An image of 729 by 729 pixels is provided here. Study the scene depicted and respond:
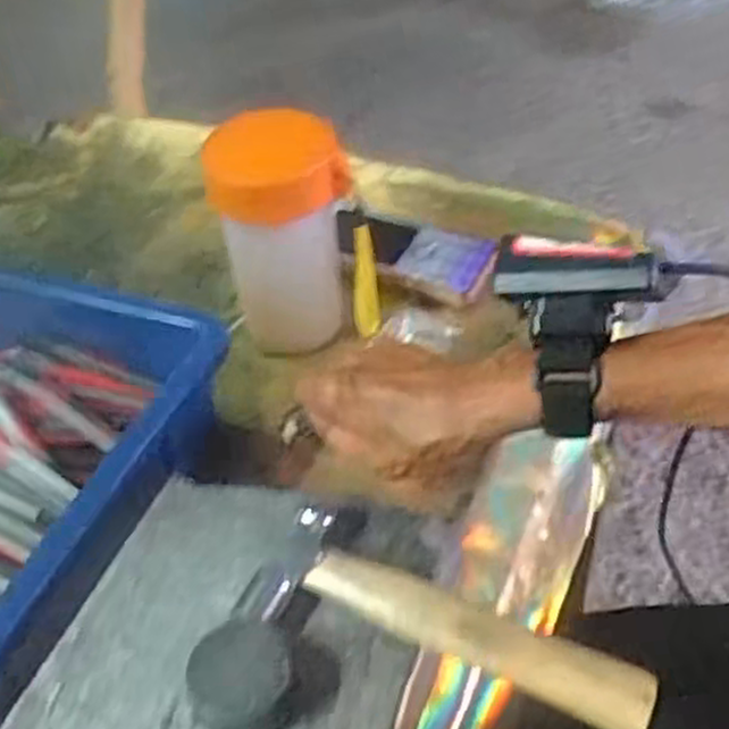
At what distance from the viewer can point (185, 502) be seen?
1.326 feet

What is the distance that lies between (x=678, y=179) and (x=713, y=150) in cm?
13.9

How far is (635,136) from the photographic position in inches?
65.95

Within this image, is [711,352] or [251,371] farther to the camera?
[251,371]

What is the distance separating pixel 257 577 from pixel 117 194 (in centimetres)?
41.3

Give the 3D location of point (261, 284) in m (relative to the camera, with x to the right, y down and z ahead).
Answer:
(-0.062, -0.048, 0.540)

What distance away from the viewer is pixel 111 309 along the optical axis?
1.552 feet

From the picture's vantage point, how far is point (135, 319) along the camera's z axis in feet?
1.55

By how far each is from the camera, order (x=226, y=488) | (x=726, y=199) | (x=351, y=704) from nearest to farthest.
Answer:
1. (x=351, y=704)
2. (x=226, y=488)
3. (x=726, y=199)

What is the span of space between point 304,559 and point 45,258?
0.35 metres

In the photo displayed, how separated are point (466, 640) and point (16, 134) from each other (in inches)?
22.48

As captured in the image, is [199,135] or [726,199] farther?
[726,199]

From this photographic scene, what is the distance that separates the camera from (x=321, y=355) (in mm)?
545

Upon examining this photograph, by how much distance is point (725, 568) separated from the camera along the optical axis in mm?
1044

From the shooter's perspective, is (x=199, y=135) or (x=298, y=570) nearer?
(x=298, y=570)

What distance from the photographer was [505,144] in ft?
5.23

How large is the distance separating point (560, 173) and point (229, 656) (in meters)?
1.39

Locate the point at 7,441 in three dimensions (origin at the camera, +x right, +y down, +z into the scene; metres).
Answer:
(-0.170, 0.037, 0.428)

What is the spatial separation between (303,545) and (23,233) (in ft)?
1.27

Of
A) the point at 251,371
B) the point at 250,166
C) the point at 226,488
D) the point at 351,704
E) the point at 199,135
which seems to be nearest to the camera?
the point at 351,704

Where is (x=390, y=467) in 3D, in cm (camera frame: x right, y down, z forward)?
(1.2, 4.9, 43.5)

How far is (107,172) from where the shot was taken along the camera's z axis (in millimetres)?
701

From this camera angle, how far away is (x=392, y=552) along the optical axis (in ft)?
1.25
